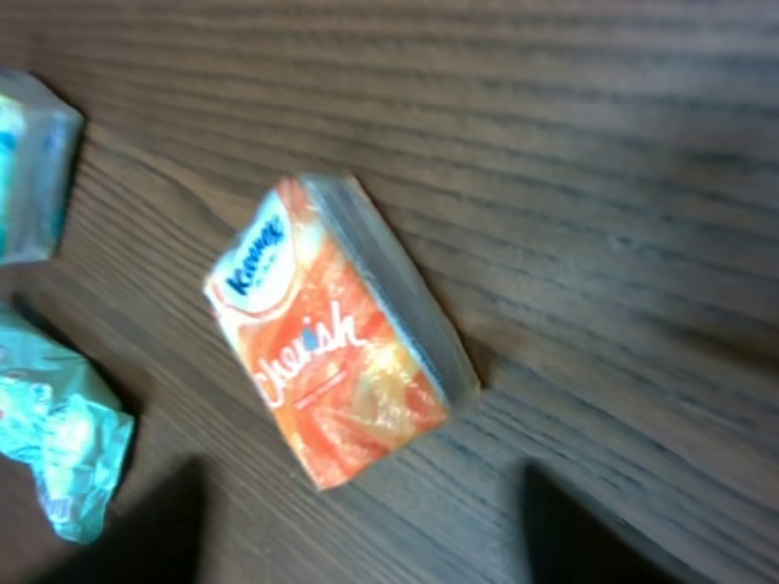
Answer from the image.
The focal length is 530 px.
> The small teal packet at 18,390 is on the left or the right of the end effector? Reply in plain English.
Left!
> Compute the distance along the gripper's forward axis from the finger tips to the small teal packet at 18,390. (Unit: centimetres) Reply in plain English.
The small teal packet at 18,390 is 11.9 centimeters ahead.
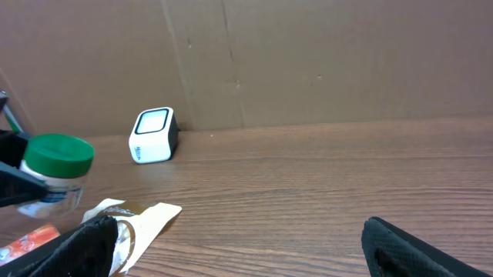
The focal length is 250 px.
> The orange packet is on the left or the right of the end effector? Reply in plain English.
Left!
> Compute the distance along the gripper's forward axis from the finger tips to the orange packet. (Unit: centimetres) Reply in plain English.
The orange packet is 19.3 centimeters ahead.
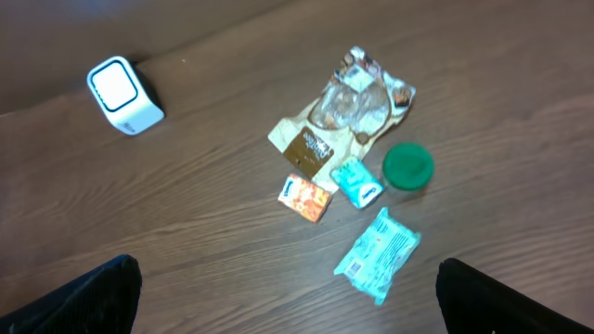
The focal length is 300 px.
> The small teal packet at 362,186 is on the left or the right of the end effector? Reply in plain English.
Right!
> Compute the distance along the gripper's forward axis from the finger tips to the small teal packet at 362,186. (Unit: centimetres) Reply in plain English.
The small teal packet at 362,186 is 33.7 centimeters ahead.
